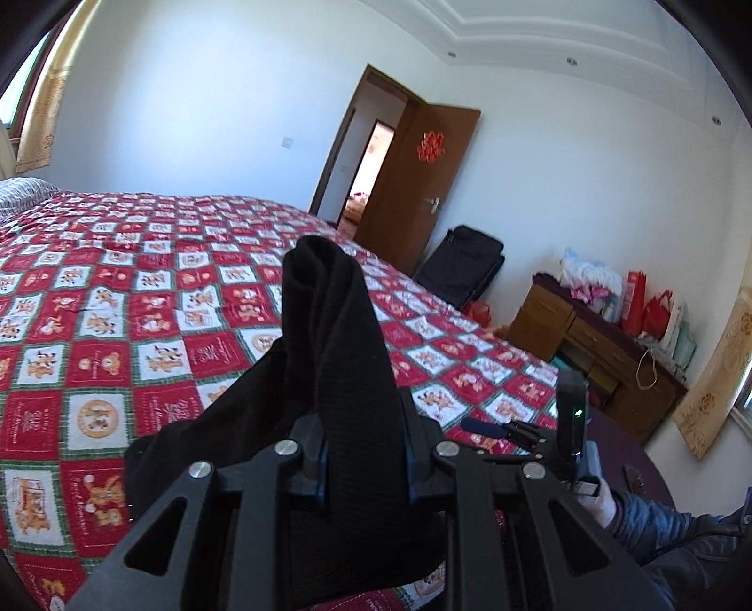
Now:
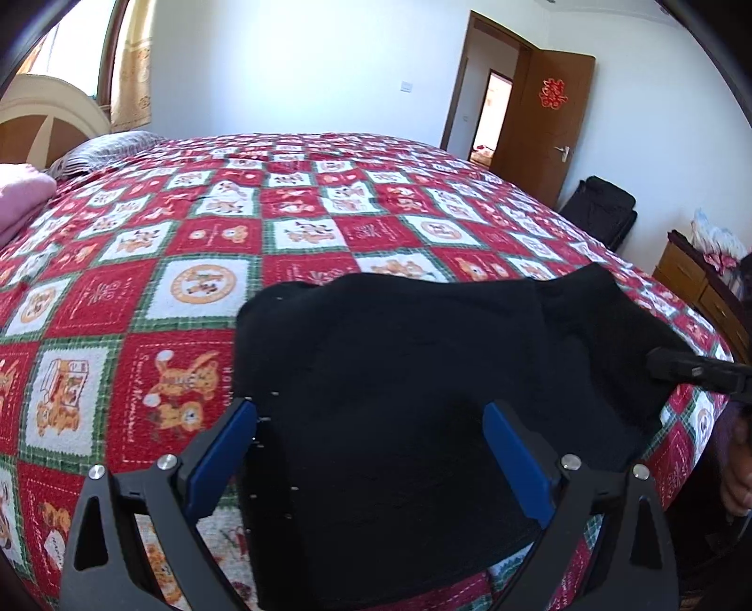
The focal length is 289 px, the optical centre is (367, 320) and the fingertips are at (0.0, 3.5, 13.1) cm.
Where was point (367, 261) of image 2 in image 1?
[205, 388]
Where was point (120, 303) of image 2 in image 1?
[46, 434]
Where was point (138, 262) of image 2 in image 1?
[47, 391]
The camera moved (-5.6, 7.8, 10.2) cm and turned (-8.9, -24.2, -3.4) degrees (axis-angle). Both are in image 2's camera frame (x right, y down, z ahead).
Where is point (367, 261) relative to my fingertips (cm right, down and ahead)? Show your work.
Match in image 1: (205, 388)
Lens distortion: too large to triangulate
Estimated depth ≈ 26.5 cm
Right of the camera = (x − centre x) × depth / focal length = (367 − 367) × 26.5 / 289 = 0.0 cm
Down from the camera = (y − centre y) × depth / focal length = (261 − 320) × 26.5 / 289 = -5.4 cm
From the fingertips = (right, down, depth) − fingertips = (0.0, -5.4, 26.5) − (0.0, 3.5, 13.1) = (0.0, -8.9, 13.4) cm
Between the fingers? no
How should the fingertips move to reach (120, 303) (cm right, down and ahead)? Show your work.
Match in image 1: (46, 434)
Lens distortion: too large to triangulate
Estimated depth ≈ 15.6 cm
Right of the camera ≈ -18.5 cm
Down from the camera ≈ -1.3 cm
From the fingertips = (right, down, depth) − fingertips = (-18.5, -1.3, 15.6) − (0.0, 3.5, 13.1) = (-18.5, -4.8, 2.5) cm
Between the fingers? no
